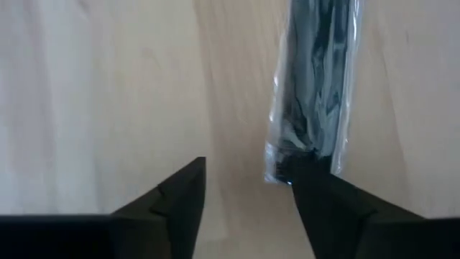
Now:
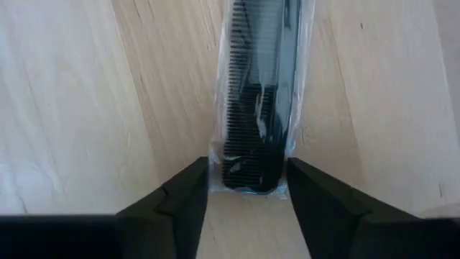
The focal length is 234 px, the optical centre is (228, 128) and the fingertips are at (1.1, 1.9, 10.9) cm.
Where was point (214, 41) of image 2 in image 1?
[275, 41]
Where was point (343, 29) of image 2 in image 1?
[389, 41]
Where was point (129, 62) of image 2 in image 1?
[204, 56]
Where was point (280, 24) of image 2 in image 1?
[330, 37]
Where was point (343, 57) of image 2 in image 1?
[388, 65]
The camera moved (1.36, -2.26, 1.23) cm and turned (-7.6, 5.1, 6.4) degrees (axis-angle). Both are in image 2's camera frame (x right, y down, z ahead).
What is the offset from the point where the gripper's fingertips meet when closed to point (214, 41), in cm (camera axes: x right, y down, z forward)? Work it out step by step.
Same point in image 1: (275, 41)
Lens distortion: small
Without the rotation = (275, 41) rotated by (7.6, -5.1, -6.4) degrees = (244, 1)
Shift in y = 1 - 41 = -40 px
Pixels from centre = 1 - 128 = -127 px
Depth = (focal length · move down - pixels from centre · move ahead) / shift = (234 · (-2.26) - (-127) · 1.23) / (-40) = (-528.84 - (-156.21)) / (-40) = -372.63 / (-40) = 9.3 cm
Right of the camera = (x - centre x) · depth / focal length = (214 - 228) · 9.3 / 234 = -0.6 cm
Down from the camera = (y - centre y) · depth / focal length = (41 - 128) · 9.3 / 234 = -3.5 cm
From the fingertips = (right, down, depth) - fingertips = (-0.6, -3.5, 9.3) - (1.1, 1.9, 10.9) = (-1.7, -5.4, -1.6) cm
Is that point where the fingertips would close? no
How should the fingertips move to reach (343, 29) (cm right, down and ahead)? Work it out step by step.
Same point in image 1: (389, 41)
Lens distortion: small
Without the rotation = (389, 41) rotated by (7.6, -5.1, -6.4) degrees = (357, -7)
Shift in y = -7 - 29 = -36 px
Pixels from centre = -7 - 128 = -135 px
Depth = (focal length · move down - pixels from centre · move ahead) / shift = (234 · (-2.26) - (-135) · 1.23) / (-36) = (-528.84 - (-166.05)) / (-36) = -362.79 / (-36) = 10.1 cm
Right of the camera = (x - centre x) · depth / focal length = (343 - 228) · 10.1 / 234 = 5.0 cm
Down from the camera = (y - centre y) · depth / focal length = (29 - 128) · 10.1 / 234 = -4.3 cm
From the fingertips = (right, down, depth) - fingertips = (5.0, -4.3, 10.1) - (1.1, 1.9, 10.9) = (3.9, -6.2, -0.8) cm
Is that point where the fingertips would close? no
